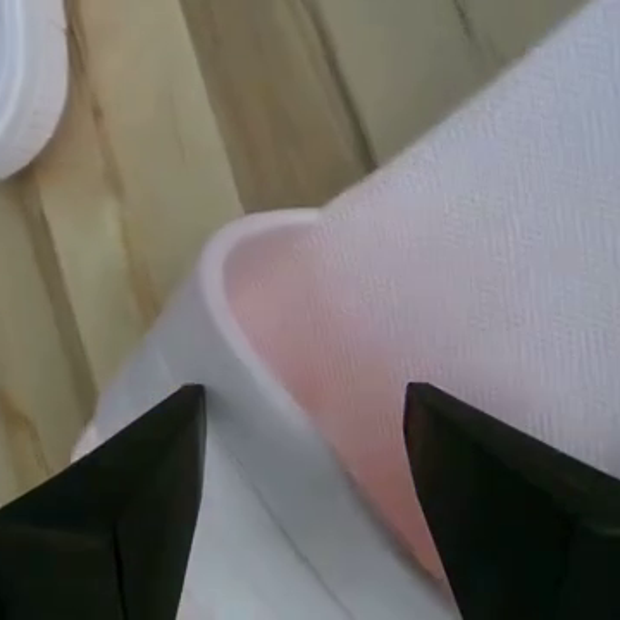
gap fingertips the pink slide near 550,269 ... 6.3 centimetres
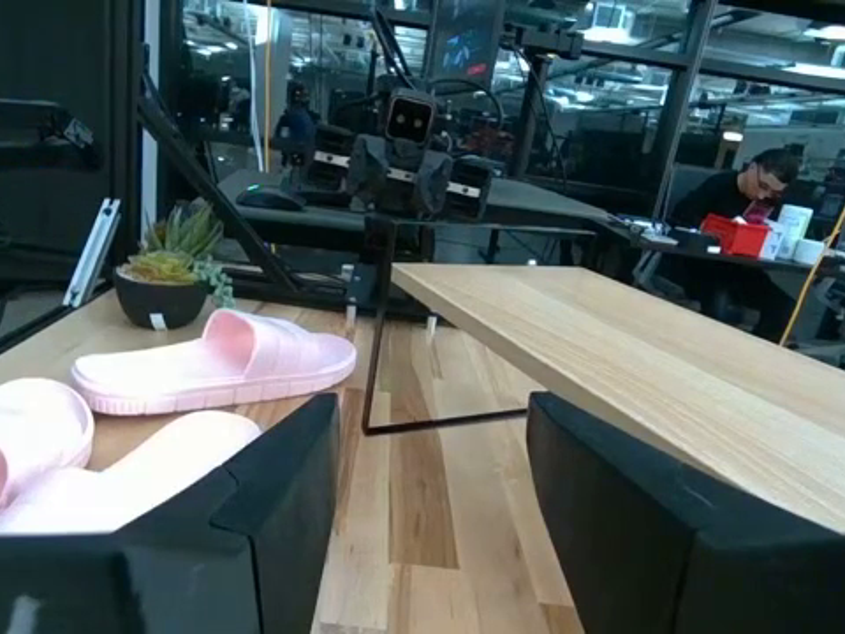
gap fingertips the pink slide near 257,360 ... 40.1 centimetres
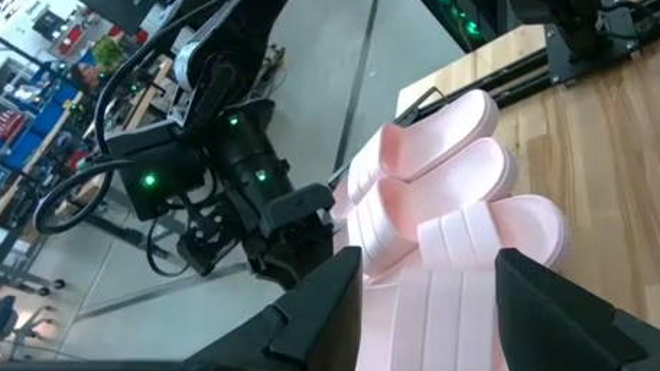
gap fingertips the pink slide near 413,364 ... 25.2 centimetres
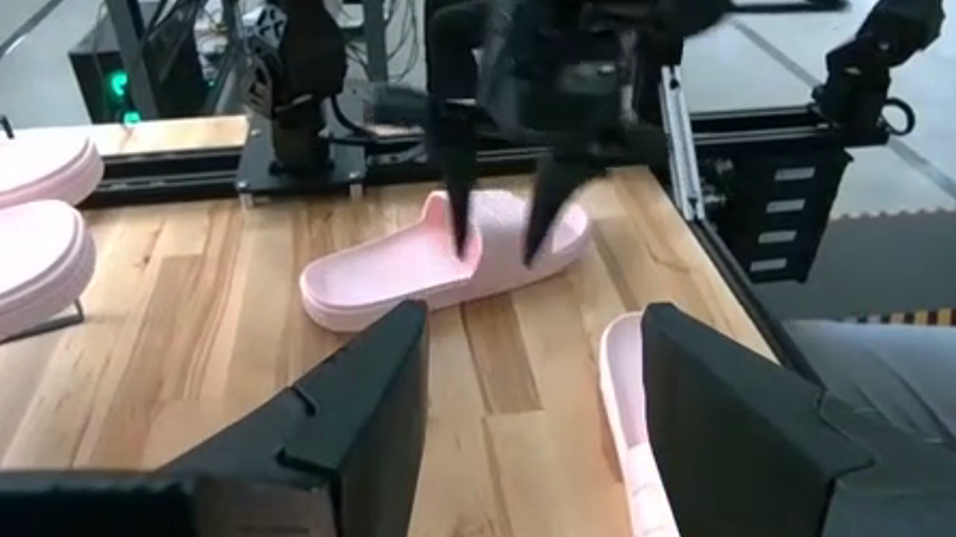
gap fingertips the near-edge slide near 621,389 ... 38.7 centimetres
